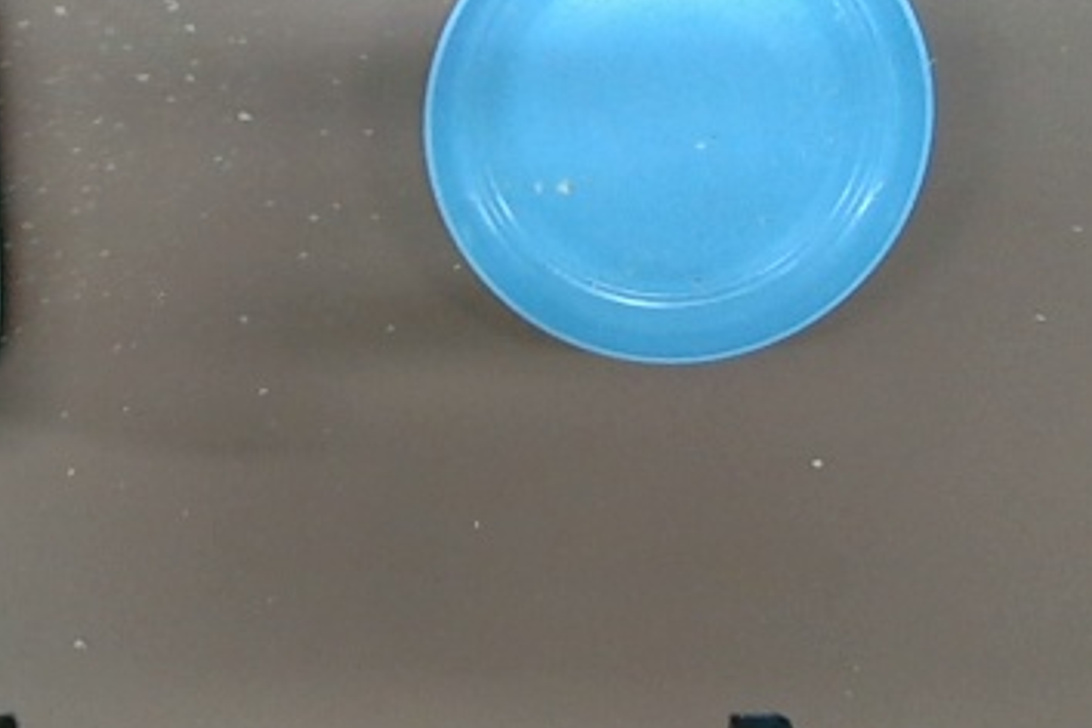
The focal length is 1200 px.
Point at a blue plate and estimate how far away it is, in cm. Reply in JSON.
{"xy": [680, 103], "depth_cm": 48.7}
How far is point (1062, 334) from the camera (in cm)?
51.5
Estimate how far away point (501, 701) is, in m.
0.606
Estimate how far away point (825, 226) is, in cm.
49.3
